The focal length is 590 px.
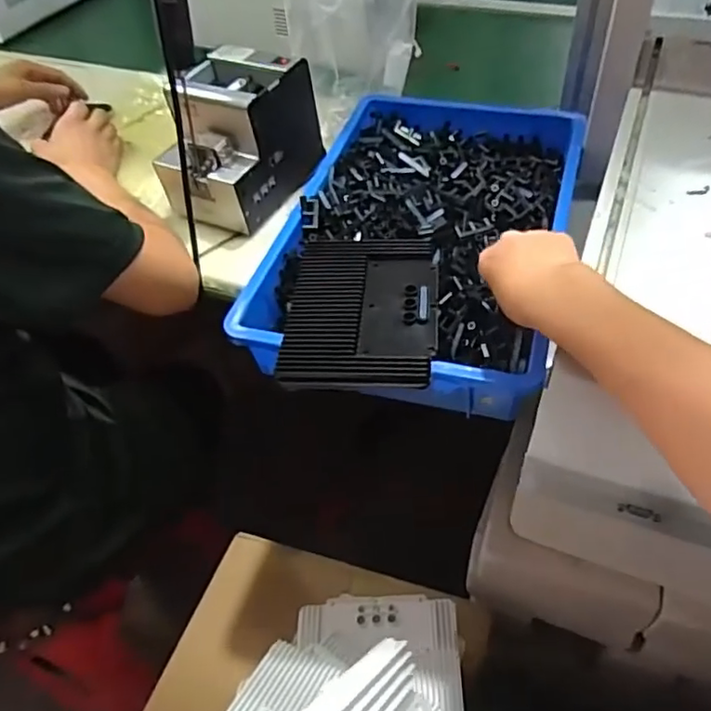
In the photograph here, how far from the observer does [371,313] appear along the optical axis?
20.79 inches

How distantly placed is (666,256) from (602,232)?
0.175 ft

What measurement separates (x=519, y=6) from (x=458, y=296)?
2.881 ft

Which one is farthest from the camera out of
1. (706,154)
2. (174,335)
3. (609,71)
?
(174,335)

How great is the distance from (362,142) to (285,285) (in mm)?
225

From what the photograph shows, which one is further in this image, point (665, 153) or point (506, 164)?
point (506, 164)

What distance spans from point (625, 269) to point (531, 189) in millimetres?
240

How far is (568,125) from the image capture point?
718mm

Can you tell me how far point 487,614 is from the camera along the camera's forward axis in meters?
0.764

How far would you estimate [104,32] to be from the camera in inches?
56.61

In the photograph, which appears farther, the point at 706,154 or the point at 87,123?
the point at 87,123

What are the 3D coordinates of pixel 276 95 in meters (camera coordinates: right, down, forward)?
(-0.090, -0.303, 0.699)

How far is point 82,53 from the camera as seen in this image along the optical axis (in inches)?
56.15

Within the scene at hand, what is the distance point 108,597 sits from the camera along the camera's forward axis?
908 millimetres

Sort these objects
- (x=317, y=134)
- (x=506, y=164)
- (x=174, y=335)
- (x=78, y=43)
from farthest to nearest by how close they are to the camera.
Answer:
1. (x=78, y=43)
2. (x=174, y=335)
3. (x=317, y=134)
4. (x=506, y=164)

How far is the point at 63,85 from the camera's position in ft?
3.070

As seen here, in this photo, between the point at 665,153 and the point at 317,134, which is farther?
the point at 317,134

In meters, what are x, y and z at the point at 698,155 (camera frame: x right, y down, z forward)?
(0.311, -0.181, 0.516)

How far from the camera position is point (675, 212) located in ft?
1.552

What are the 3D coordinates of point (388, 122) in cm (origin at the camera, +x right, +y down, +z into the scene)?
(4.6, -30.5, 77.3)

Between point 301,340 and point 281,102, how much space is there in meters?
0.355

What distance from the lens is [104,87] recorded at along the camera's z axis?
0.988m

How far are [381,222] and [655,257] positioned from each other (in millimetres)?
274
